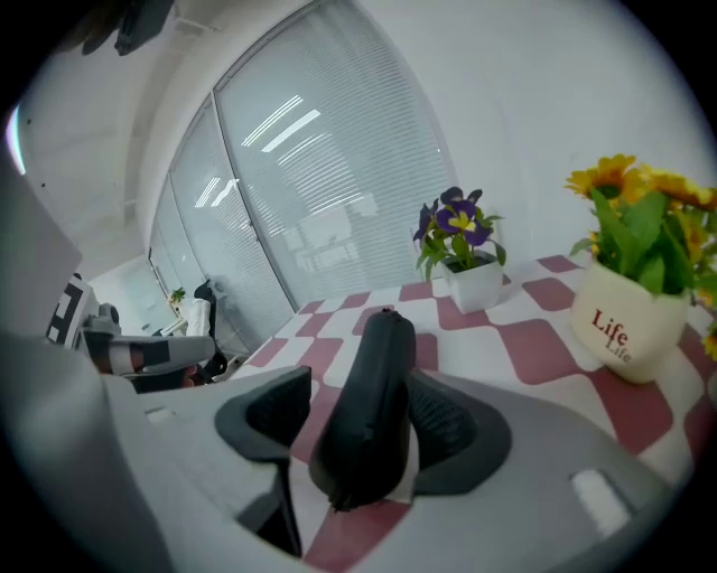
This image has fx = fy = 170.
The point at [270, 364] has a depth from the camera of 248 millimeters.
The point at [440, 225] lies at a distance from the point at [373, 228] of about 585 millimeters.
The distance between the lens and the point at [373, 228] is 730 millimeters.
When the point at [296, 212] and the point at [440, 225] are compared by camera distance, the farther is the point at [296, 212].
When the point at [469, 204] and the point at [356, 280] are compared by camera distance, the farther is the point at [356, 280].
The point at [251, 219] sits 903 millimeters from the camera.
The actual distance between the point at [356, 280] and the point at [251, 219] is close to 758 millimeters.
